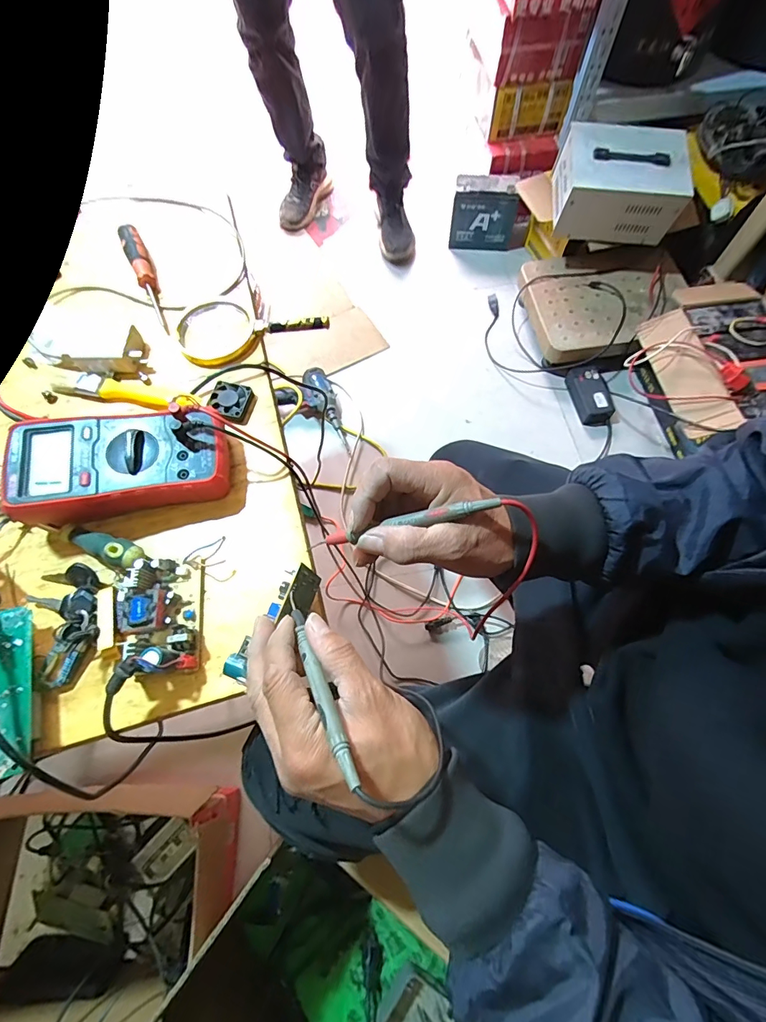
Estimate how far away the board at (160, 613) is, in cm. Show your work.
Edges: (149, 558), (149, 675)
True span across the view ≈ 9.7 cm
Apparent span = 675 − 558 = 117 px
Focal length ≈ 430 px
Depth = focal length × true span ÷ apparent span = 430 × 9.7 ÷ 117 = 35.6 cm
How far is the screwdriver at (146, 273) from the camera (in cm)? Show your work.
Edges: (120, 226), (170, 334)
True span across the view ≈ 14.2 cm
Apparent span = √((170 − 120)² + (334 − 226)²) = 119 px
Depth = focal length × true span ÷ apparent span = 430 × 14.2 ÷ 119 = 51.3 cm
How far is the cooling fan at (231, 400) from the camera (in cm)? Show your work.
Edges: (211, 392), (252, 409)
True span across the view ≈ 4.8 cm
Apparent span = √((252 − 211)² + (409 − 392)²) = 44 px
Depth = focal length × true span ÷ apparent span = 430 × 4.8 ÷ 44 = 46.9 cm
